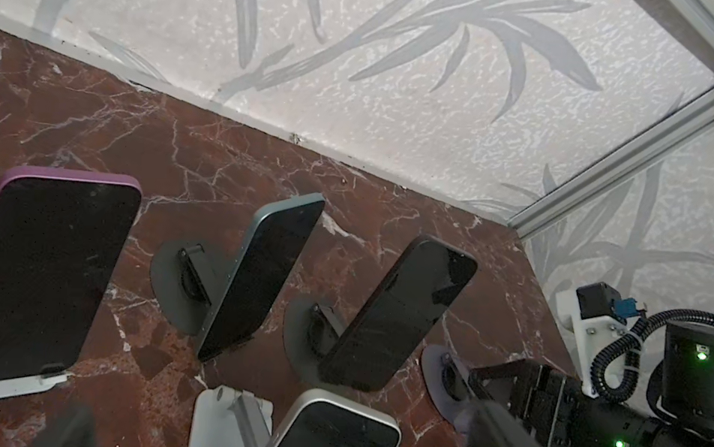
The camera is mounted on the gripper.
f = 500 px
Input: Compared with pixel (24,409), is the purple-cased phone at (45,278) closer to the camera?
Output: Yes.
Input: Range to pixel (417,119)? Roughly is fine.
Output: 70 cm.
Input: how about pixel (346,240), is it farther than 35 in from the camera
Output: No.
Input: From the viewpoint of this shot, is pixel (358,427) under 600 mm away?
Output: Yes.
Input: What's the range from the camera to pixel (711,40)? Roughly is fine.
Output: 64 cm.
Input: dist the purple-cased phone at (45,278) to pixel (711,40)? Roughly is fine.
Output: 74 cm.
